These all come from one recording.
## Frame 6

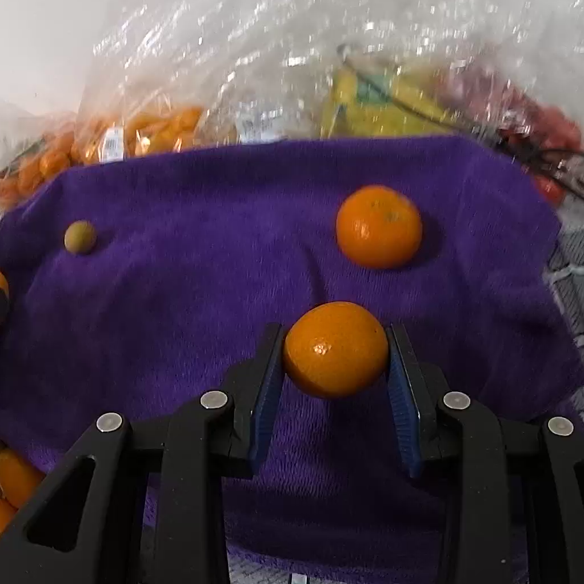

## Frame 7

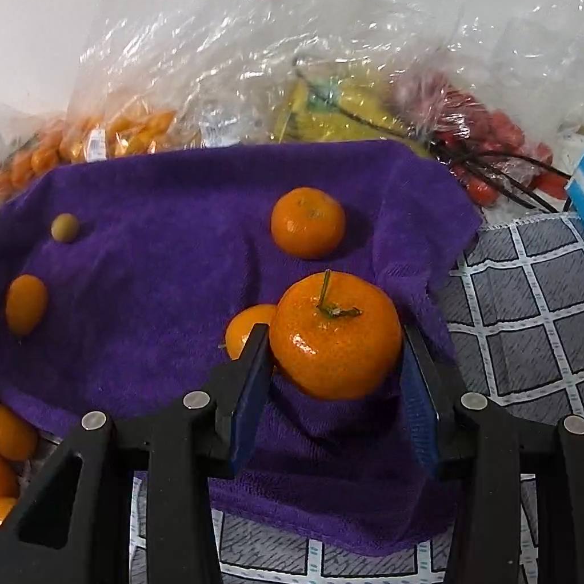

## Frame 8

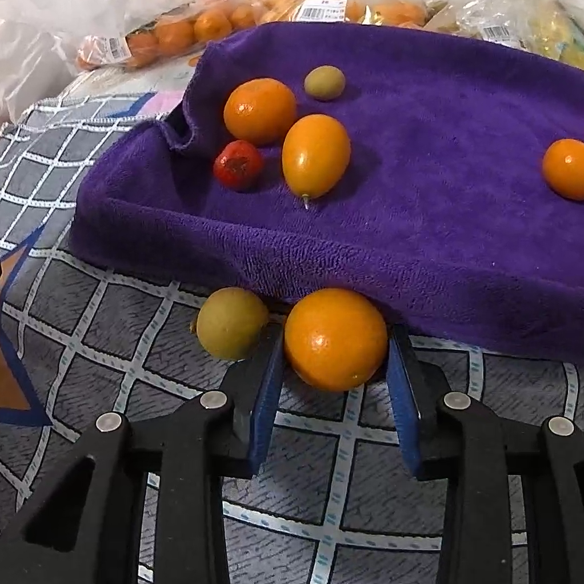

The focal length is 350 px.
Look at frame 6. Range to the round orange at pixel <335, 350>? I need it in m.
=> 0.099 m
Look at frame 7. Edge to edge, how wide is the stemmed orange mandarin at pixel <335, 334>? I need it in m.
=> 0.041 m
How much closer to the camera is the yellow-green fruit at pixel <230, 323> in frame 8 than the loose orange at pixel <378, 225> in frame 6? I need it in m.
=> 0.048 m
